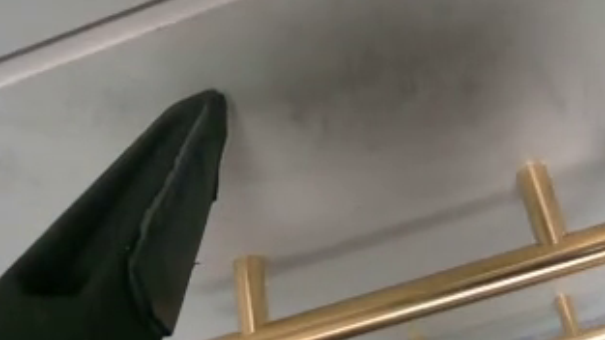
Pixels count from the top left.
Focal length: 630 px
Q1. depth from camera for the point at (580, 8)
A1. 0.122 m.

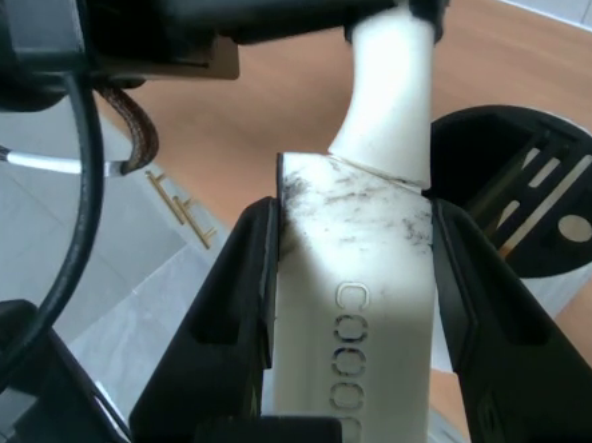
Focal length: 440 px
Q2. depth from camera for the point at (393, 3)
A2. 0.140 m.

